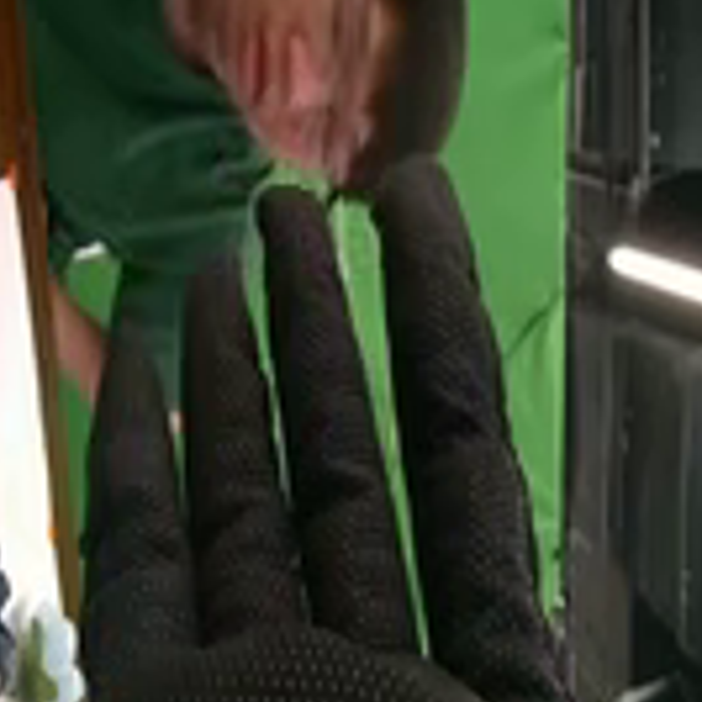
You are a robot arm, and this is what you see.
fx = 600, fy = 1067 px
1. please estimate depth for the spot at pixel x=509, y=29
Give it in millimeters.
Relative to the camera, the spot at pixel x=509, y=29 sits at a depth of 1539 millimeters.
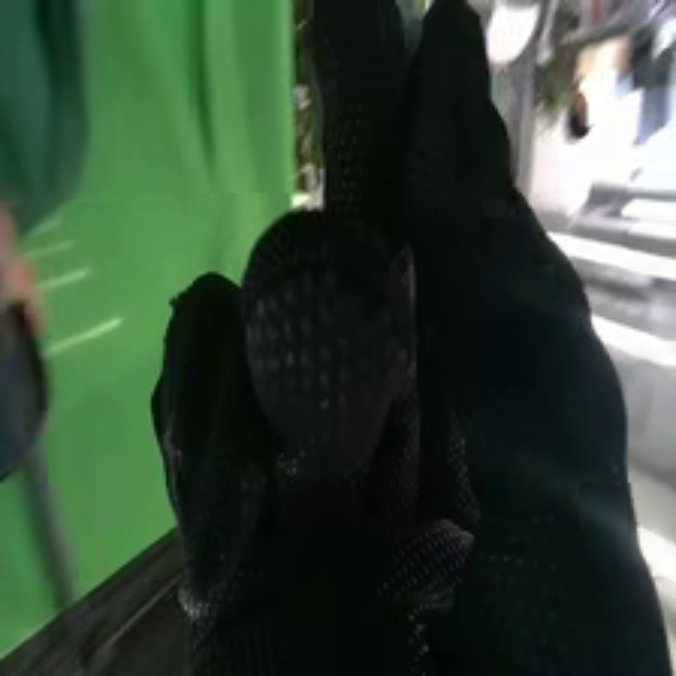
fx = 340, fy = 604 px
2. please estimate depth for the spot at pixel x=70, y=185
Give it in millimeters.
Relative to the camera, the spot at pixel x=70, y=185 sits at a depth of 709 millimeters.
